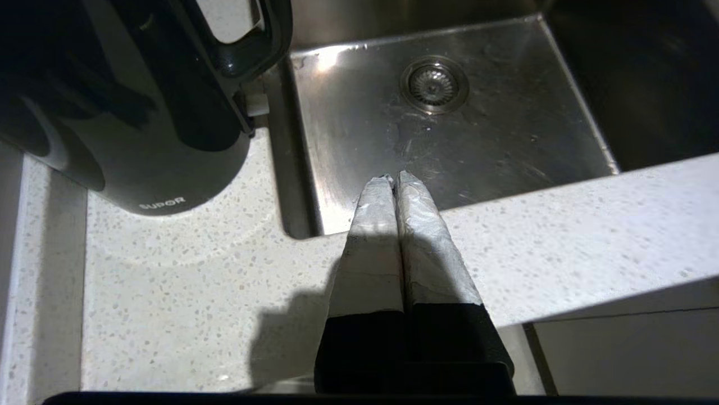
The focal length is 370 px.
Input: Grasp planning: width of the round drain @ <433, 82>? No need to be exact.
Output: 11 cm
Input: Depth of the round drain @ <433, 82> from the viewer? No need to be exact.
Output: 61 cm
